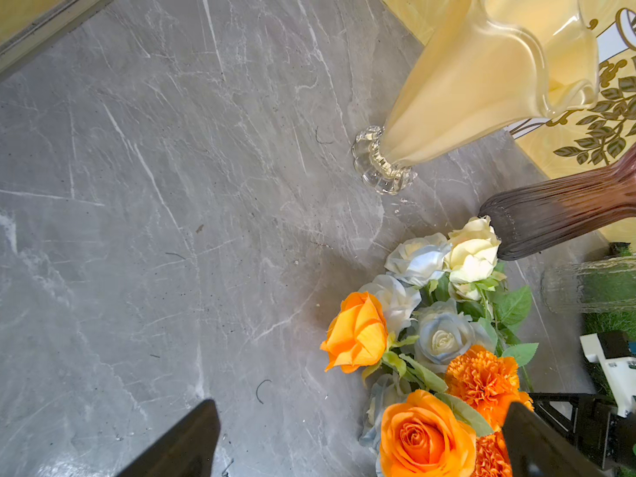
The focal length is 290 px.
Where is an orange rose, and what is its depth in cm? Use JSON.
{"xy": [428, 443], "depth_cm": 22.2}
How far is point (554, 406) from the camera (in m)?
0.407
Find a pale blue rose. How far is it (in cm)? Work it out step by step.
Location: (416, 259)
Edges: (394, 274), (450, 245)
Size in the image = √((450 − 394)² + (274 − 245)²) = 63 px
True size ≈ 7.4 cm
Distance from the camera = focal length × true size / size in the image = 290 × 7.4 / 63 = 34.1 cm
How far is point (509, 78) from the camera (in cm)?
20.2
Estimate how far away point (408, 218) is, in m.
0.410
